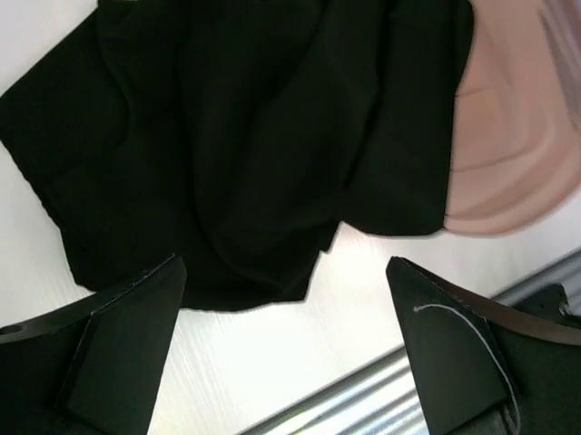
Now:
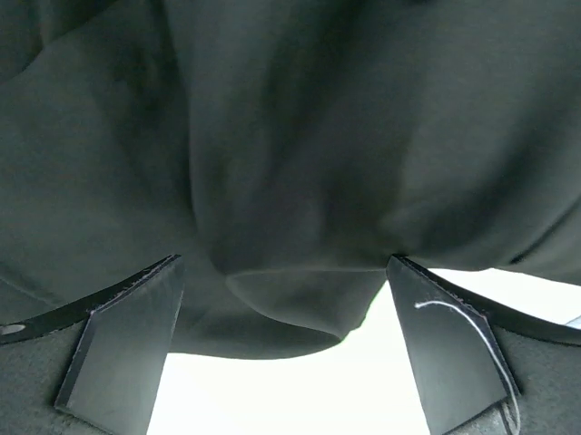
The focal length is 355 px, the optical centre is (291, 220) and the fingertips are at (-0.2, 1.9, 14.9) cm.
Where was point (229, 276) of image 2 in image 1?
[215, 233]
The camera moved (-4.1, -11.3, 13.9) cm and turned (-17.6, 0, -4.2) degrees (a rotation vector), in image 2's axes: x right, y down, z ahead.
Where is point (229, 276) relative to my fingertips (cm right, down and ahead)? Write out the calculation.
In image 1: (215, 233)
Lens distortion: small
With the camera's turn undone = (215, 233) rotated by (17.6, 0, 4.2) degrees = (215, 116)
Parallax in y = 116 - 276 = -160 px
Pixels from centre = 116 - 220 = -104 px
Depth = (focal length × move down - pixels from centre × move ahead) / parallax = (355 × (-11.3) - (-104) × 13.9) / (-160) = (-4011.5 - (-1445.6)) / (-160) = -2565.9 / (-160) = 16.0 cm
Right of the camera = (x - centre x) × depth / focal length = (229 - 291) × 16.0 / 355 = -2.8 cm
Down from the camera = (y - centre y) × depth / focal length = (276 - 220) × 16.0 / 355 = 2.5 cm
Offset = (right, down, depth) - fingertips = (-2.8, 2.5, 16.0) - (-0.2, 1.9, 14.9) = (-2.6, 0.6, 1.1) cm
Would the fingertips close on that exact spot? maybe
